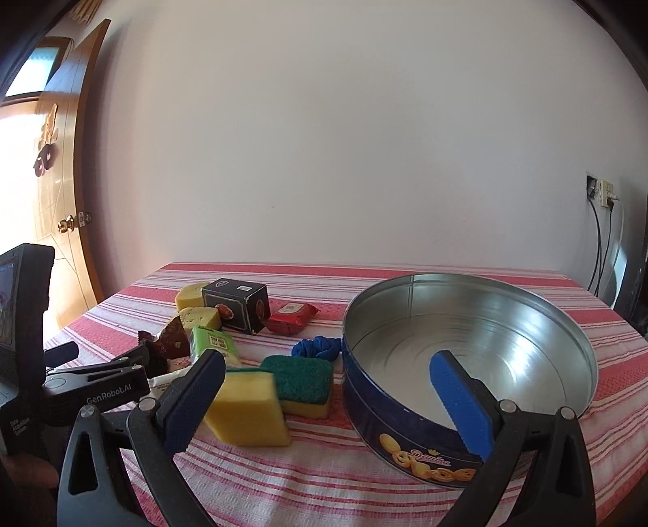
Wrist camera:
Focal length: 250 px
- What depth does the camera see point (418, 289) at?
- Close to 12.6 inches.
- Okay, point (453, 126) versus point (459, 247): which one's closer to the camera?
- Point (453, 126), I think.
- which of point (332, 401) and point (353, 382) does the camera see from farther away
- That would be point (332, 401).
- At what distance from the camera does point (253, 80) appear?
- The camera is 17.2 inches from point (253, 80).
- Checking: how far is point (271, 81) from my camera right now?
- 17.2 inches, roughly.
